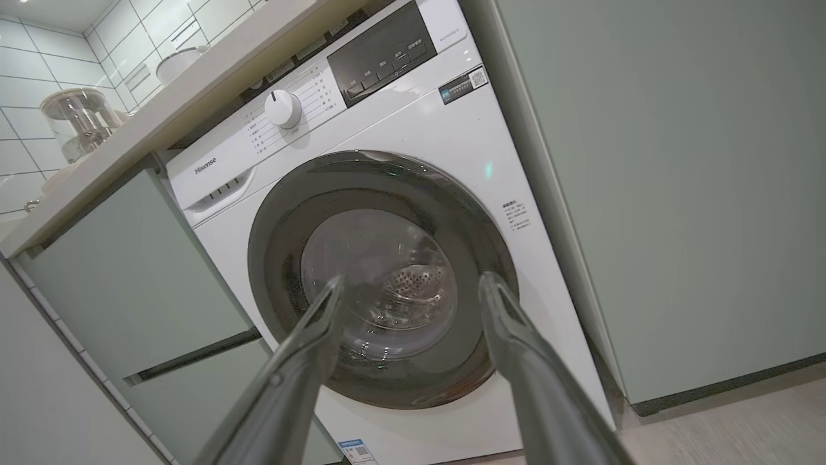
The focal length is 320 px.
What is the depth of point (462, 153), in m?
0.47
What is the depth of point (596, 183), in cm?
45.8
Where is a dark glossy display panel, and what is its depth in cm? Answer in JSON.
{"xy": [381, 51], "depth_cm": 45.8}
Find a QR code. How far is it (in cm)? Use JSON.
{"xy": [479, 79], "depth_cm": 43.5}
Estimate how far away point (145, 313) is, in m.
0.70
